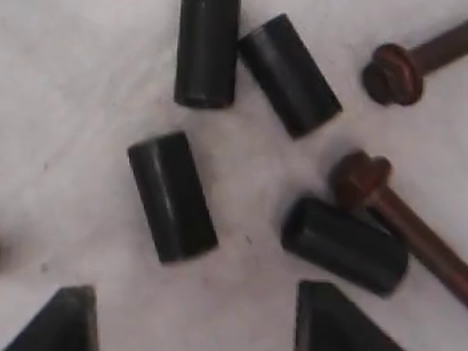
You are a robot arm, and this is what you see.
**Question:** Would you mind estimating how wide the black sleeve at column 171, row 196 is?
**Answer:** Just about 0.7 in.

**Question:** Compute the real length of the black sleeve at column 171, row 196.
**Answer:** About 1.3 in.

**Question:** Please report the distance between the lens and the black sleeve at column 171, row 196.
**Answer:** The black sleeve at column 171, row 196 sits about 7.0 in away.

